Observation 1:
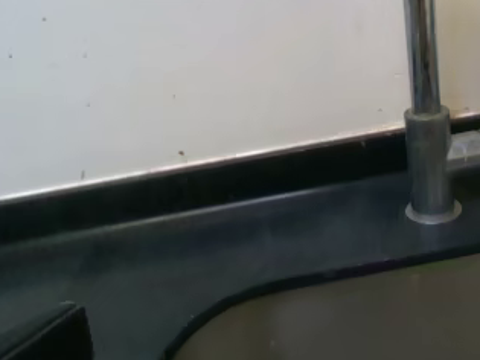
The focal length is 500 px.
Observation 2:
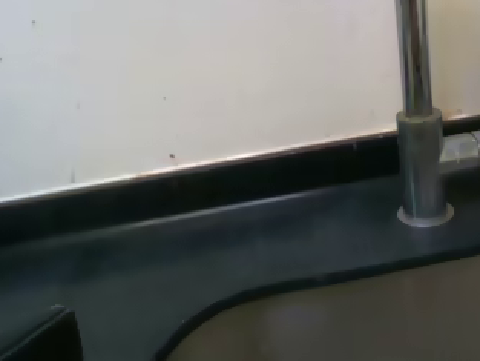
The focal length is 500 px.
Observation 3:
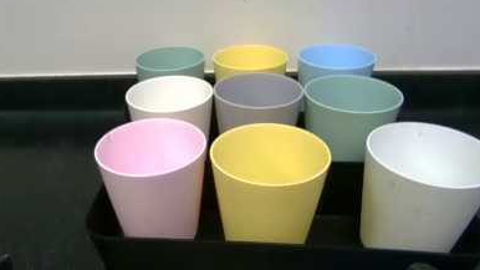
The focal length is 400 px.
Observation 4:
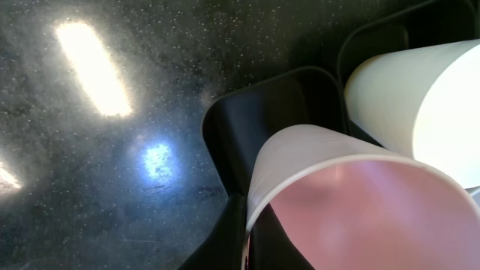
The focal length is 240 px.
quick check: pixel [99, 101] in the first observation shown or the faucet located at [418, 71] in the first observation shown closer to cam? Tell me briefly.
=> The closer one is the faucet located at [418, 71] in the first observation shown.
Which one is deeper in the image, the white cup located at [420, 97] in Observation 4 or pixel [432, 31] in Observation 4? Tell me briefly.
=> Pixel [432, 31] in Observation 4 is more distant.
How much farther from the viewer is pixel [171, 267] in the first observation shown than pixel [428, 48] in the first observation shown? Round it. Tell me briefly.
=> Just about 3 inches.
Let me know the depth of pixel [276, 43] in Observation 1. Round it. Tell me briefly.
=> That's 19 inches.
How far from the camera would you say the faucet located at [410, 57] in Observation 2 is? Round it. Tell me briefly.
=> About 15 inches from the camera.
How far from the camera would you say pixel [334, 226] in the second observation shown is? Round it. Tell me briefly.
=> Around 18 inches.
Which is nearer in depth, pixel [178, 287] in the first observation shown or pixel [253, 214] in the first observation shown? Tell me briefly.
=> pixel [178, 287] in the first observation shown
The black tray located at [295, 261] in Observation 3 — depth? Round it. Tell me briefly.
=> Depth: 10 inches.
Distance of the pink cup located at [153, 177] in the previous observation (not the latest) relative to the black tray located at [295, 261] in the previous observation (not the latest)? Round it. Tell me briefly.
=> It comes to 4 inches.
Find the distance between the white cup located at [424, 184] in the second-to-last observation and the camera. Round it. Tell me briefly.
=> 10 inches or so.
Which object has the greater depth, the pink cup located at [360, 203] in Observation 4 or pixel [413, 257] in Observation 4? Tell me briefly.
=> The pink cup located at [360, 203] in Observation 4, it's more distant.
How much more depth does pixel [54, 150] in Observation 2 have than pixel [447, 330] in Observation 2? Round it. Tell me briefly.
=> Looks like 6 inches.
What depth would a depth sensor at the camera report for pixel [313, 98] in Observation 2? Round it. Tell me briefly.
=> Around 20 inches.
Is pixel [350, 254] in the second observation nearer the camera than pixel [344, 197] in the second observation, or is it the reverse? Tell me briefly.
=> The closer one is pixel [350, 254] in the second observation.
